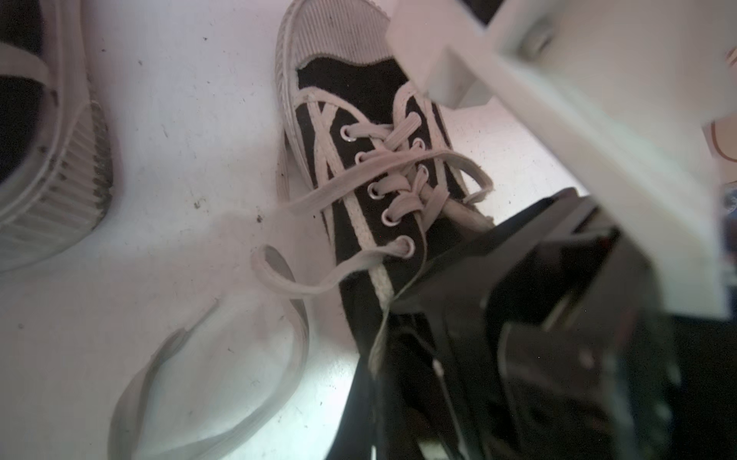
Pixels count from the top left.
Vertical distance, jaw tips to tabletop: 5.9 centimeters
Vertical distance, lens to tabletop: 15.4 centimeters
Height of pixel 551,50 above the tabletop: 12.6 centimeters
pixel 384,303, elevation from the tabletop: 6.4 centimeters
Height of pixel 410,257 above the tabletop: 6.4 centimeters
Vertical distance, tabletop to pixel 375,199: 5.4 centimeters
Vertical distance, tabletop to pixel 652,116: 13.4 centimeters
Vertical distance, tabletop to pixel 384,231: 5.8 centimeters
